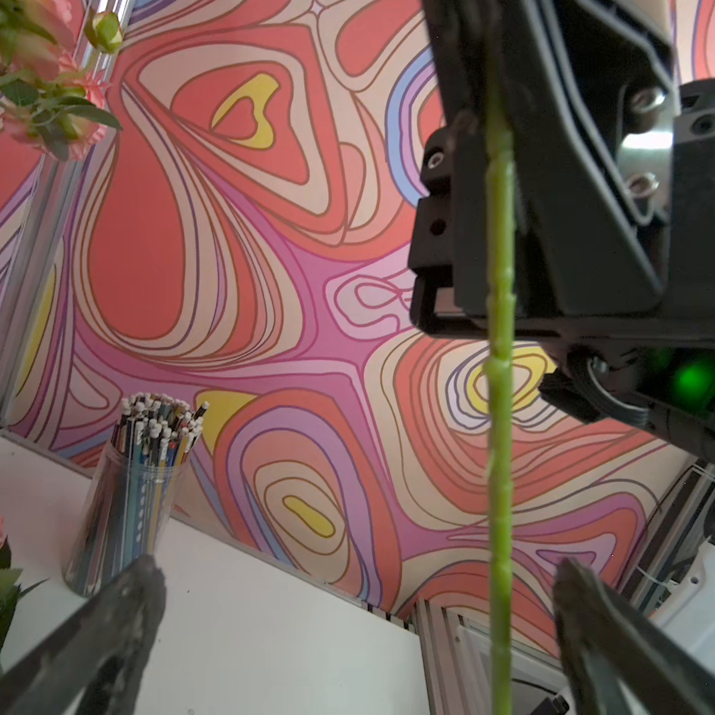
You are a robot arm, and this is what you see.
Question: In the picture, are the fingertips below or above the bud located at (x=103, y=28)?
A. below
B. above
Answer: A

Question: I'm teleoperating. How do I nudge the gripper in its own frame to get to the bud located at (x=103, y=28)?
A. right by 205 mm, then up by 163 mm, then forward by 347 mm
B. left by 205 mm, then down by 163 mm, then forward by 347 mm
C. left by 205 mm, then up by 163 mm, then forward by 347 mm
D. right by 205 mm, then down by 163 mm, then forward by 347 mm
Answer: C

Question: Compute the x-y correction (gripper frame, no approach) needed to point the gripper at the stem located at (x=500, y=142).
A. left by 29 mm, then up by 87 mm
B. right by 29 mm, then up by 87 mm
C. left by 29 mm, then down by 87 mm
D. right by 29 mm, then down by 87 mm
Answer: B

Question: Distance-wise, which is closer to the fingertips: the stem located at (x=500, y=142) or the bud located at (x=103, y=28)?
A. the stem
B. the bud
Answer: A

